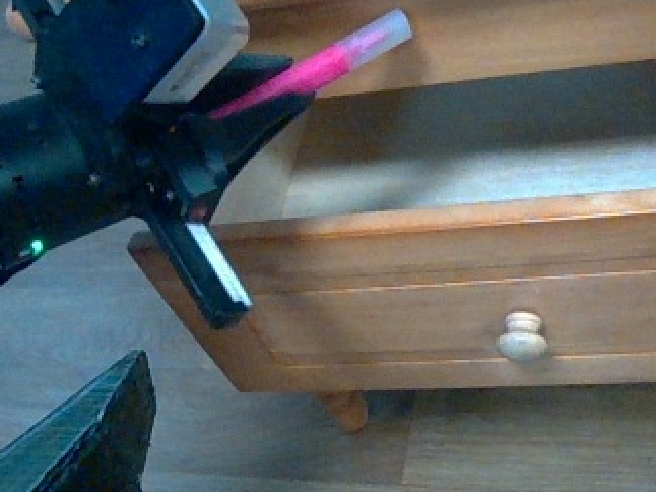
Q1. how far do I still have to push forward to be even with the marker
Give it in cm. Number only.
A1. 23.6

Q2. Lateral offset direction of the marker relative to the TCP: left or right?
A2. left

